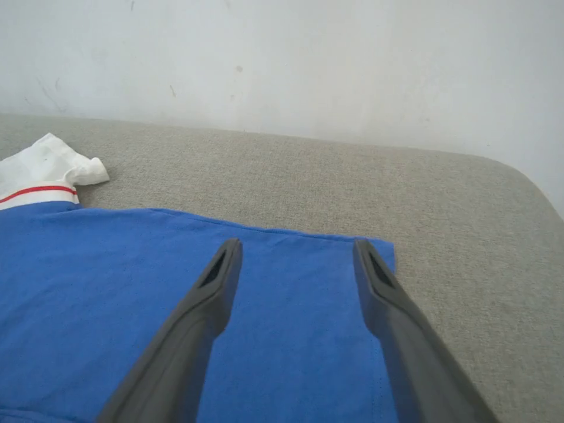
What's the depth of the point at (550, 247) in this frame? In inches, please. The point at (550, 247) sits about 10.8 in away.
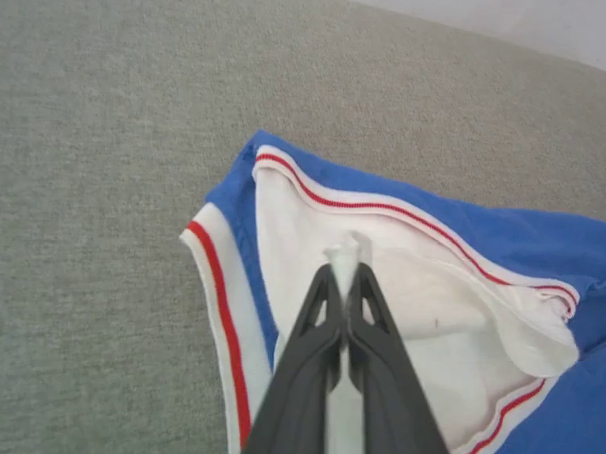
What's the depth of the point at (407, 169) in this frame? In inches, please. The point at (407, 169) sits about 9.4 in away.
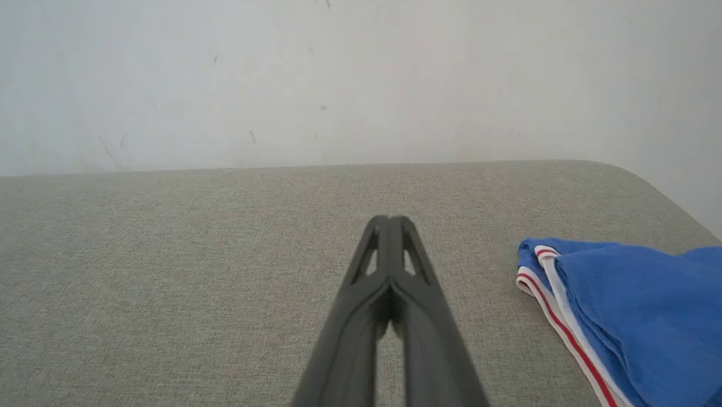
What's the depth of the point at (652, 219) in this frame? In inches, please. The point at (652, 219) sits about 14.1 in away.
